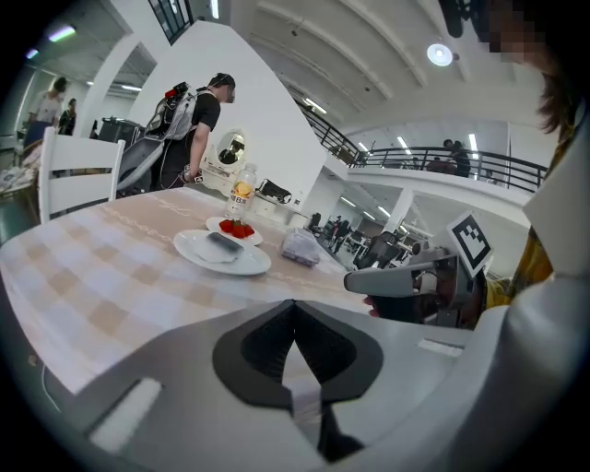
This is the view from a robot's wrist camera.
- Check which of pixel (353, 111) and pixel (383, 264) is farther from the camera.
- pixel (353, 111)
- Please tell me the depth of pixel (383, 299) as seen from the camera. Use meters.
- 0.14 meters
- Pixel (383, 264) and pixel (241, 158): distance (meters)?
- 3.06 meters
- Pixel (265, 235) — depth (meters)?
- 0.46 meters
- How long would a straight line from pixel (265, 235) to pixel (358, 214) be (meters)?
- 5.89 meters
